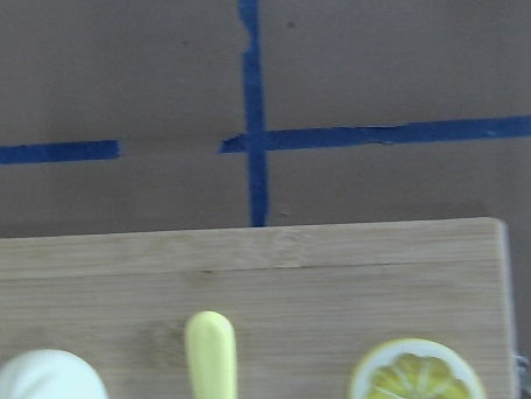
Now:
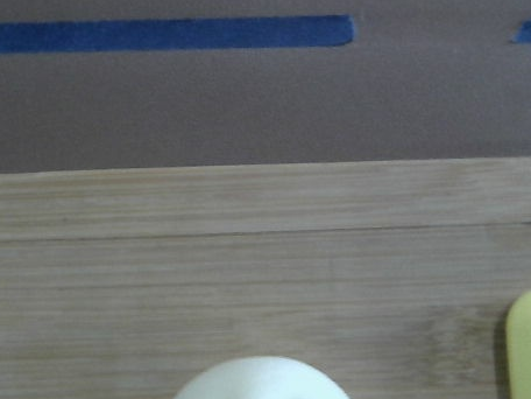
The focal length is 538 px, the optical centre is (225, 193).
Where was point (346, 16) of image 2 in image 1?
[116, 141]
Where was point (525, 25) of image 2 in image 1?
[225, 141]
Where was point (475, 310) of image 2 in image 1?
[175, 323]
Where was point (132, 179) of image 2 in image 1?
out of view
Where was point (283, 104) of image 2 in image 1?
[79, 196]
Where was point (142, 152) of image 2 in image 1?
[0, 226]
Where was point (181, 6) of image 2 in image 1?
[18, 137]
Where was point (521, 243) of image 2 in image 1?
[201, 284]
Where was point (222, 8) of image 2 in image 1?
[42, 138]
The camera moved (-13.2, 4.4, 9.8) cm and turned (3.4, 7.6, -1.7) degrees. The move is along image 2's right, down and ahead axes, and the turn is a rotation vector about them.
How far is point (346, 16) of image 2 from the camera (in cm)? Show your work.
Same point in image 1: (116, 141)
Lens distortion: small
With the camera's turn undone = (116, 141) rotated by (-3.4, -7.6, 1.7) degrees = (41, 167)
Disparity in x = 41 - 346 = -305 px
Pixels from centre = 41 - 225 = -184 px
Depth = (focal length * move right - pixels from centre * move ahead) / disparity = (538 * (-13.2) - (-184) * 9.8) / (-305) = (-7101.6 - (-1803.2)) / (-305) = -5298.4 / (-305) = 17.4 cm
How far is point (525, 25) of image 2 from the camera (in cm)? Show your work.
Same point in image 1: (225, 141)
Lens distortion: small
With the camera's turn undone = (225, 141) rotated by (-3.4, -7.6, 1.7) degrees = (154, 172)
Disparity in x = 154 - 525 = -371 px
Pixels from centre = 154 - 225 = -71 px
Depth = (focal length * move right - pixels from centre * move ahead) / disparity = (538 * (-13.2) - (-71) * 9.8) / (-371) = (-7101.6 - (-695.8)) / (-371) = -6405.8 / (-371) = 17.3 cm
